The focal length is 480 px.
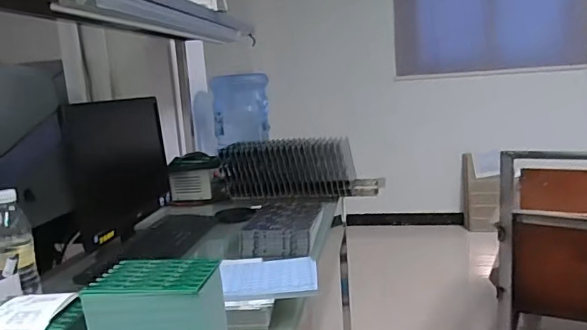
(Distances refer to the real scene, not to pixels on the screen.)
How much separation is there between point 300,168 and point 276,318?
815mm

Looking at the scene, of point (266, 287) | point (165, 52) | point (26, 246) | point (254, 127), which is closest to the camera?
point (266, 287)

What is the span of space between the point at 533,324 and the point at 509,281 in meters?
1.025

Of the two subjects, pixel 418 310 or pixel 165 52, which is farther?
pixel 418 310

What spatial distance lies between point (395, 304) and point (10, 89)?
2.008m

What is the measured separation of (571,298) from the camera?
1.729 m

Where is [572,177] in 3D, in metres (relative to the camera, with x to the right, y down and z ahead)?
(1.227, 0.056, 2.126)

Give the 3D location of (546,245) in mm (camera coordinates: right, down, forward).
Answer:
(860, 275, 1638)

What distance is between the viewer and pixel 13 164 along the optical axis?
164.2 centimetres

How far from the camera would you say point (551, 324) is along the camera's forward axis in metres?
2.358

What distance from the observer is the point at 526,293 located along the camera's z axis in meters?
1.803

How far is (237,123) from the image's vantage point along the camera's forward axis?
204.9 centimetres

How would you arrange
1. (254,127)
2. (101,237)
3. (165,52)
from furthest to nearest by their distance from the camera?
(254,127) > (165,52) > (101,237)

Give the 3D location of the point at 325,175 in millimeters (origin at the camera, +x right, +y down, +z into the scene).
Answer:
(103, 35, 1572)

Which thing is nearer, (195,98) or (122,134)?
(122,134)

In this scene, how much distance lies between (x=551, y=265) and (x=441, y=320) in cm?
78.7

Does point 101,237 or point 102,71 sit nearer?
point 101,237

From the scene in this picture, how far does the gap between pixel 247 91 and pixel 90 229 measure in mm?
1087

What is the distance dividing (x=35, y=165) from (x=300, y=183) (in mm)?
941

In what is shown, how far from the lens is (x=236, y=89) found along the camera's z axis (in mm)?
2010

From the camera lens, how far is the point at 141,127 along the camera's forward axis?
1.294m

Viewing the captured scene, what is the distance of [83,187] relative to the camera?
1043 millimetres

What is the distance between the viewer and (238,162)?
5.188 feet
